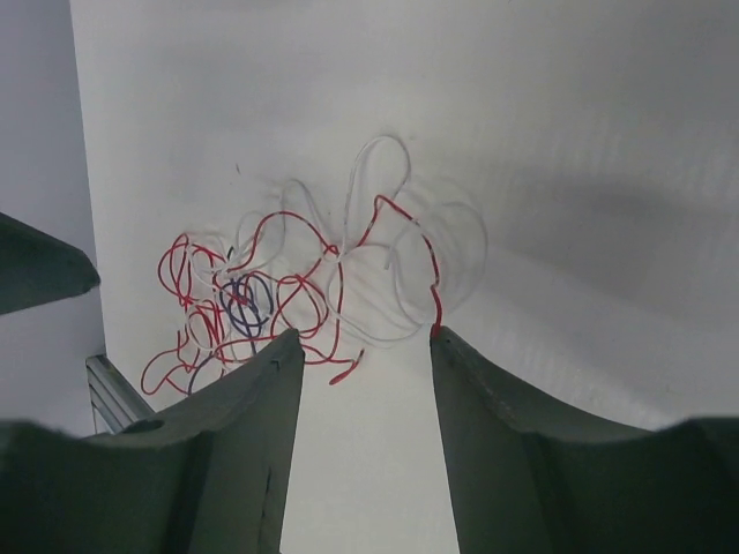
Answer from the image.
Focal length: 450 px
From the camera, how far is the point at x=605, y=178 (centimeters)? I'd say 14 cm.
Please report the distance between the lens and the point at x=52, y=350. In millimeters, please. I'd say 573 mm.
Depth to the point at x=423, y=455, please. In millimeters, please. The camera is 213 mm from the point at x=423, y=455.
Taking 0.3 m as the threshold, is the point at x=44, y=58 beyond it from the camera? yes
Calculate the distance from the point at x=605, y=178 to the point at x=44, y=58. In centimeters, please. Around 57 cm, point to point.
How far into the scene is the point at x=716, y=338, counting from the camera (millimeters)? I'd say 126 mm.
